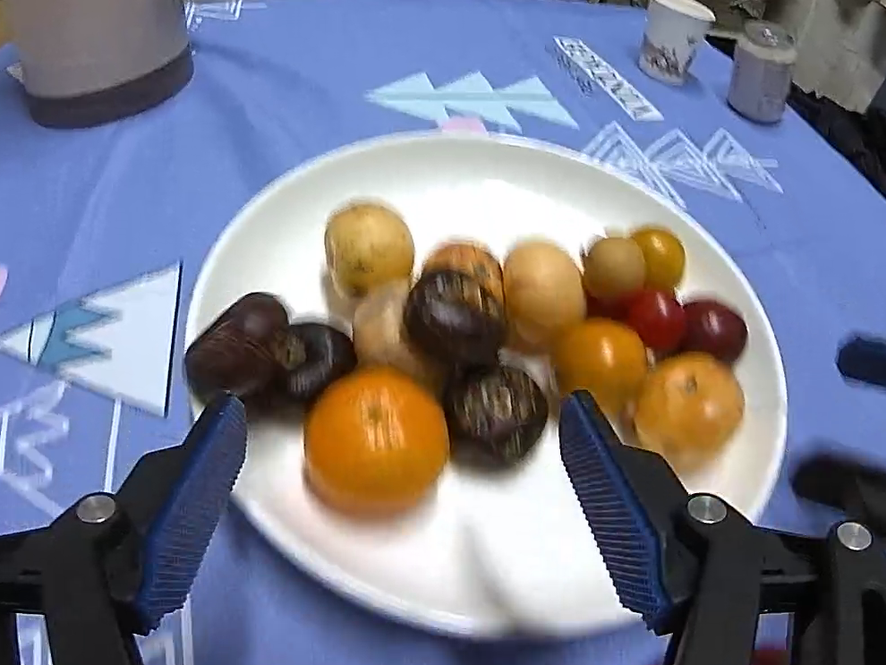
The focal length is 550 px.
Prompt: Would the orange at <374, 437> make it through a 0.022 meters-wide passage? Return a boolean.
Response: false

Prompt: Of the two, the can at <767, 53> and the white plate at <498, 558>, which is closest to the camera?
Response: the white plate

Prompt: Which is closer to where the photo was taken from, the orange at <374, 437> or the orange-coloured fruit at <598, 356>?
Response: the orange

